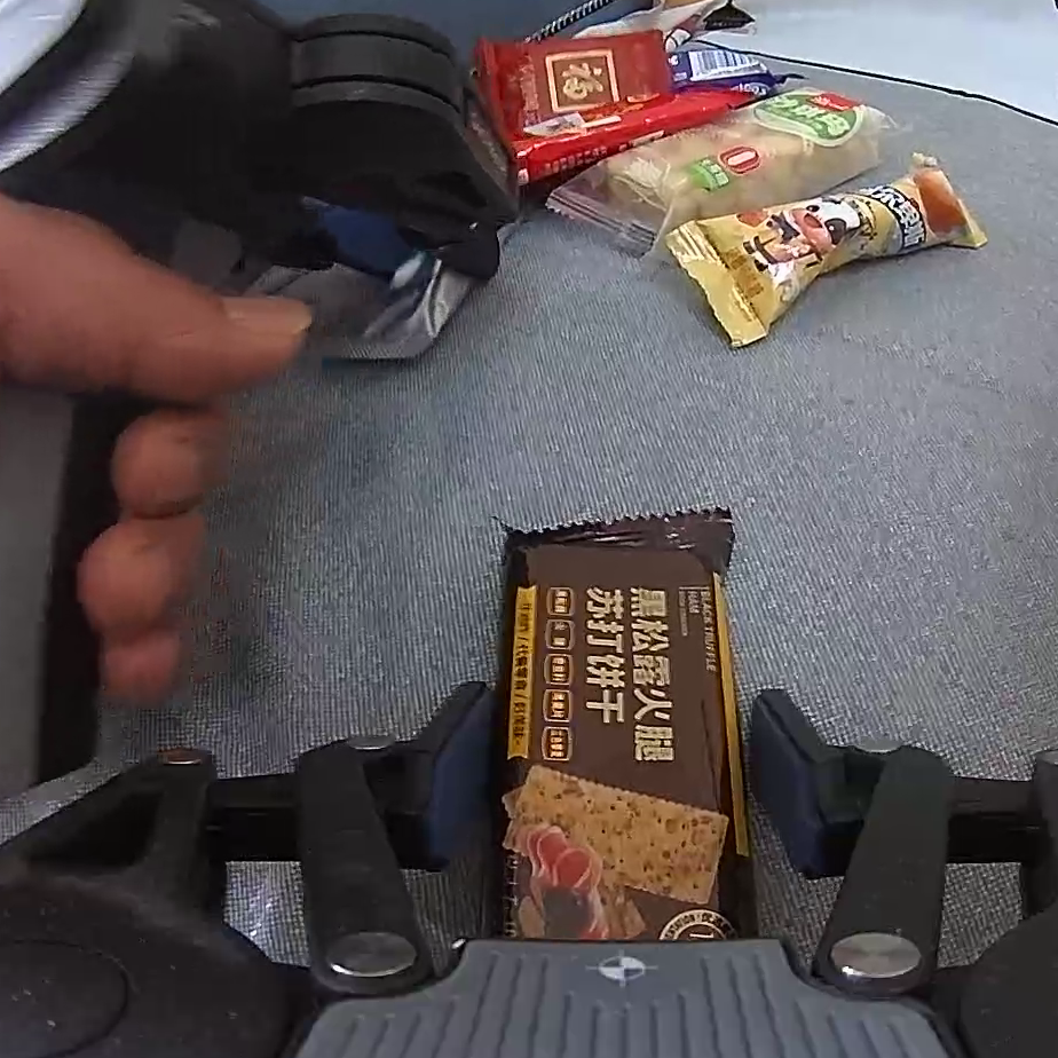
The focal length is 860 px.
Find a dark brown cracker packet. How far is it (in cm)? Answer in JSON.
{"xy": [623, 841], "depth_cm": 11.3}
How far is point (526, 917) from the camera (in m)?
0.108
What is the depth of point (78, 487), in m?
0.112
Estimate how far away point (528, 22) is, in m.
0.359
